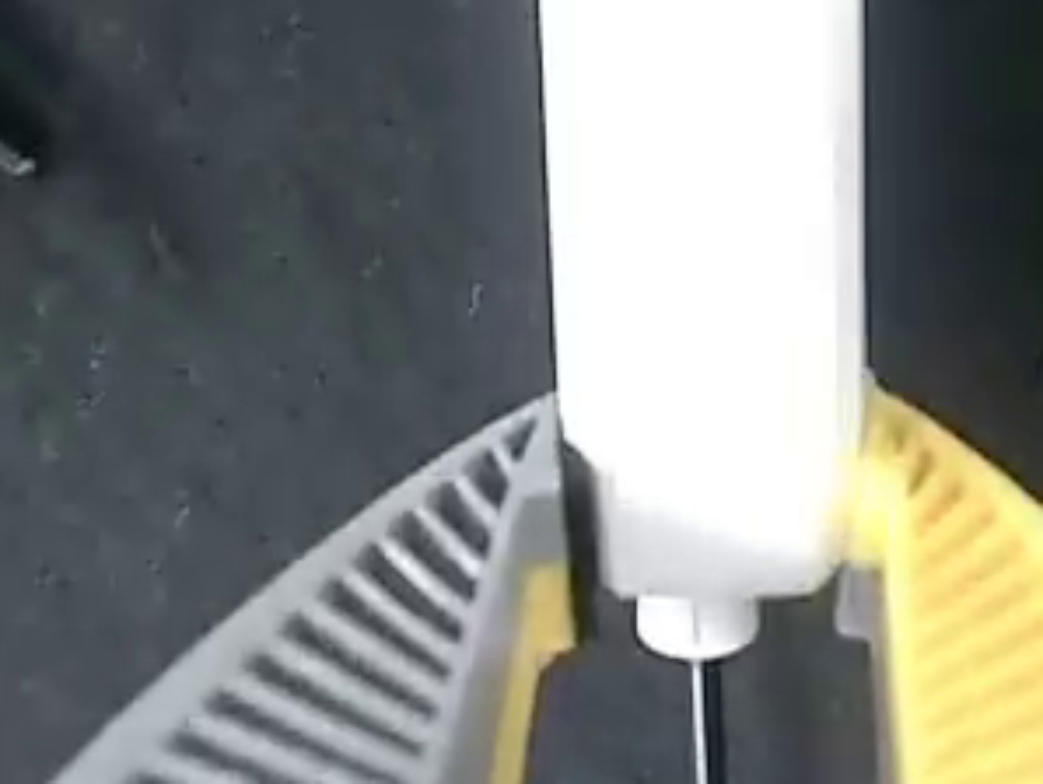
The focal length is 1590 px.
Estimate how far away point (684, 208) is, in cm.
11.2
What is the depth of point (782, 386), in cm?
11.4
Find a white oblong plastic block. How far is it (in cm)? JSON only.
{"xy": [698, 12], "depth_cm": 10.8}
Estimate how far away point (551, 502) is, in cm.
11.4
